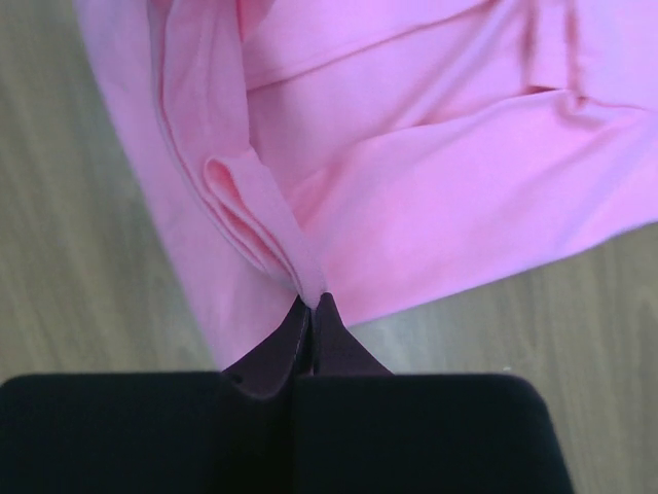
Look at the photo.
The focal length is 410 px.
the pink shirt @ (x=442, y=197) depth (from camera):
22.8 cm
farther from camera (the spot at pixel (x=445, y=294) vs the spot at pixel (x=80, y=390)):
the spot at pixel (x=445, y=294)
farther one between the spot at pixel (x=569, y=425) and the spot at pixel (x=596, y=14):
the spot at pixel (x=569, y=425)
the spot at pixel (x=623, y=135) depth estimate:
22.7 cm
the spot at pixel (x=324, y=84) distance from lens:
21.7 cm
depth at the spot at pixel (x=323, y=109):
21.9 cm
